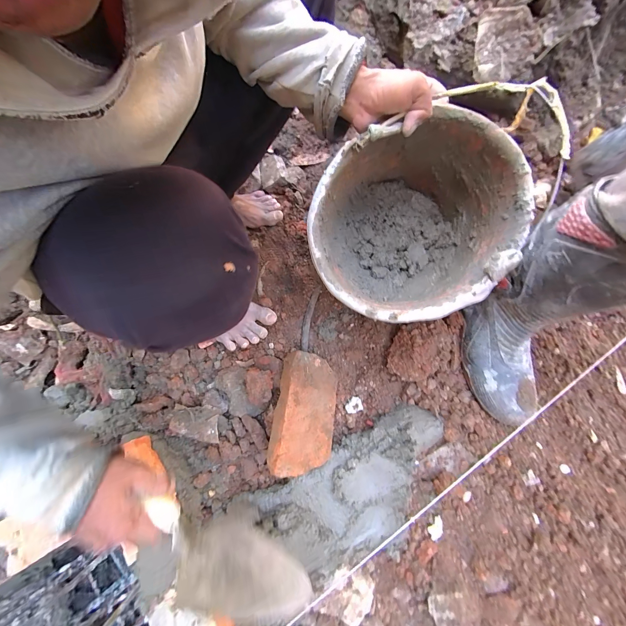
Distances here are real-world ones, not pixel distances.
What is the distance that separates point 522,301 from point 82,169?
19.10 inches

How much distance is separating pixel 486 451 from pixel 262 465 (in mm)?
389

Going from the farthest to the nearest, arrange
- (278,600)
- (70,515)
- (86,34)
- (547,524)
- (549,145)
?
(549,145), (547,524), (278,600), (70,515), (86,34)

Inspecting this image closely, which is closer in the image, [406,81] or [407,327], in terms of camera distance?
[406,81]

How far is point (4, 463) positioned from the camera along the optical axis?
0.812 ft

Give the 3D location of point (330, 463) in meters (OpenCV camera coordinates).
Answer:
(0.030, 0.254, 0.462)

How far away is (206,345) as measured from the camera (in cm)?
53.6

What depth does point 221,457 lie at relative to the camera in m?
0.478

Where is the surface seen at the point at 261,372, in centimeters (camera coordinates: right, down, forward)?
(-9.0, 10.6, 48.4)

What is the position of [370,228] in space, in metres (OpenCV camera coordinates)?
(0.106, -0.156, 0.506)

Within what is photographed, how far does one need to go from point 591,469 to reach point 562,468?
0.051 meters

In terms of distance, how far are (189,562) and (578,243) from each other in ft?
1.767

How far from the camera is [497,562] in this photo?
1.433 feet

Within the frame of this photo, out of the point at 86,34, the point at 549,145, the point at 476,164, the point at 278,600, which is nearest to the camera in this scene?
the point at 86,34

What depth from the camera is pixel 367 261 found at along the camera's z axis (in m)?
0.495

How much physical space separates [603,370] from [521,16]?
636 mm

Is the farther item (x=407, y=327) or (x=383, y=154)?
(x=407, y=327)

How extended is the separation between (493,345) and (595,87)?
596 millimetres

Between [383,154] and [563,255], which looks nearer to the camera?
[563,255]

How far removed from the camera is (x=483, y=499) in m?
0.474

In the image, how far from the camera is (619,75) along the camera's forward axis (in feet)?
1.909

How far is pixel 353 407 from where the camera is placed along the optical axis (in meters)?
0.511

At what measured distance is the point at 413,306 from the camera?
1.305ft
